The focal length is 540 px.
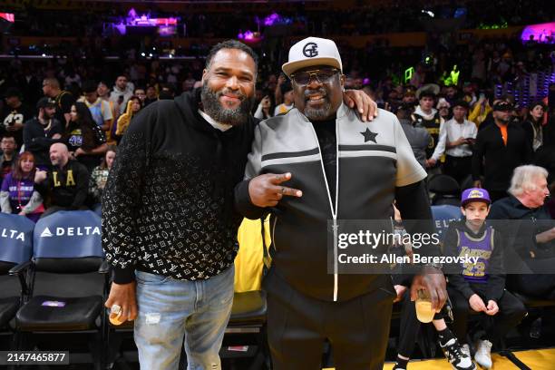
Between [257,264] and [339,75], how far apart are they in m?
1.98

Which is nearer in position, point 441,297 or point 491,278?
point 441,297

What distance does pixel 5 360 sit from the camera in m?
3.35

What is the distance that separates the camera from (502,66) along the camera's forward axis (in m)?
13.4

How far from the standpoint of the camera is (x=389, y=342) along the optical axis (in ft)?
13.1

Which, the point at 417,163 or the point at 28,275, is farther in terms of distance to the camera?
the point at 28,275

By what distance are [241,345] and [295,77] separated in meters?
2.40

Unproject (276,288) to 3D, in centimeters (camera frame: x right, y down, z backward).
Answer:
(-1, 39, -203)

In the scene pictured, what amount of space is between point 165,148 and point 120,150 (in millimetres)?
170

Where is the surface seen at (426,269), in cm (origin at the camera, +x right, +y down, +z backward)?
(57, 32, -206)

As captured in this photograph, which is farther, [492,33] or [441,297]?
[492,33]

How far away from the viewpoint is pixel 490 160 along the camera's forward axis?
5680mm

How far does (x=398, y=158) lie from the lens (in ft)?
6.55

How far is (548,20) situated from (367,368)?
1670 cm

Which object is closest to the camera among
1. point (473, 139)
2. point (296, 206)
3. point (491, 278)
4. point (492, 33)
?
point (296, 206)

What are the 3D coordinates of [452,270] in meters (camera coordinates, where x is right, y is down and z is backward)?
(1.24, 0.61, -3.82)

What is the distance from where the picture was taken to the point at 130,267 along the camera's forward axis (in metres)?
2.04

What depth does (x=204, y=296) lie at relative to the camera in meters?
2.14

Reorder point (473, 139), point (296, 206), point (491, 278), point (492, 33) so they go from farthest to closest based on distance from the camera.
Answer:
point (492, 33) → point (473, 139) → point (491, 278) → point (296, 206)

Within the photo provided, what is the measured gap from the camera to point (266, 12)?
2181 cm

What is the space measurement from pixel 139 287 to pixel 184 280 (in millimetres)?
183

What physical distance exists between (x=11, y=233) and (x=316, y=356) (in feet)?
9.37

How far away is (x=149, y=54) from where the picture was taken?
58.9 feet
